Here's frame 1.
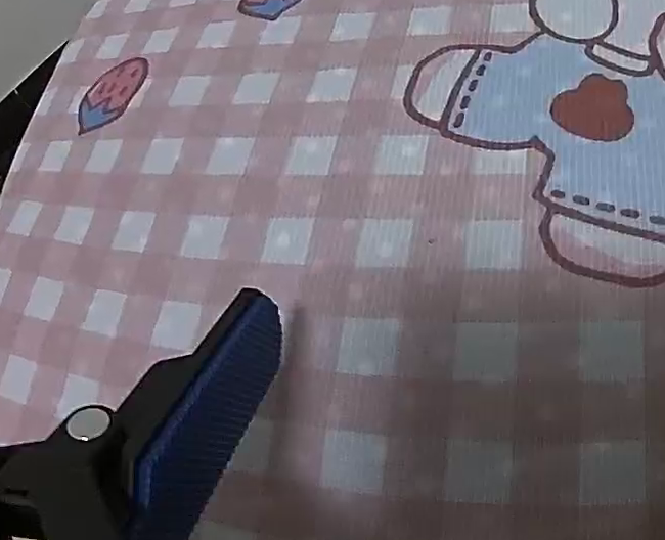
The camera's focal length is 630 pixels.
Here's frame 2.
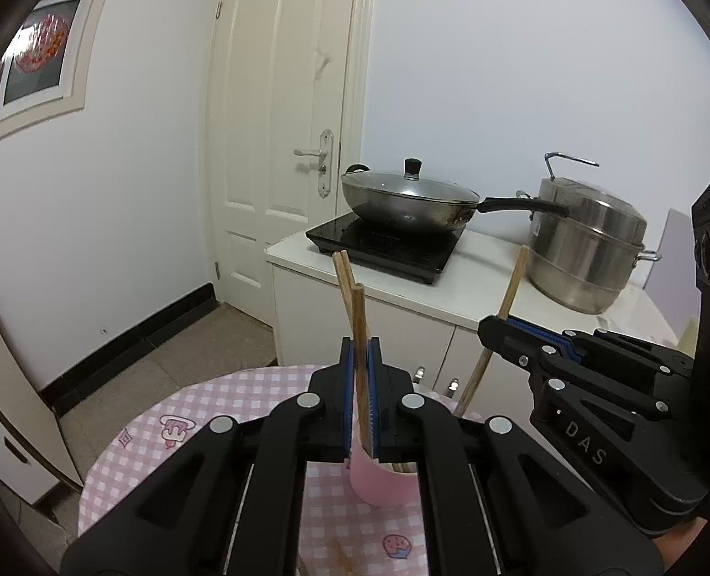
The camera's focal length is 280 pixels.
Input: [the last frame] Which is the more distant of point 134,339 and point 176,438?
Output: point 134,339
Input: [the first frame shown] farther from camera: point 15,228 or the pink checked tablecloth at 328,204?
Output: point 15,228
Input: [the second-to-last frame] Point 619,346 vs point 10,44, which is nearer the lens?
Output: point 619,346
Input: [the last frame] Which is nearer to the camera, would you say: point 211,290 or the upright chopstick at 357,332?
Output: the upright chopstick at 357,332
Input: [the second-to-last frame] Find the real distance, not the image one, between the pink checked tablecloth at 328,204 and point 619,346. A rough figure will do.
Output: 7 cm
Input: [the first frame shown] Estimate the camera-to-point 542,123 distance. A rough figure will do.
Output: 14 cm
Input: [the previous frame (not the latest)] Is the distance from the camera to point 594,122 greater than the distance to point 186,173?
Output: no
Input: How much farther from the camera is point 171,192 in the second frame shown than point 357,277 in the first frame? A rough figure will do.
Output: 105 cm
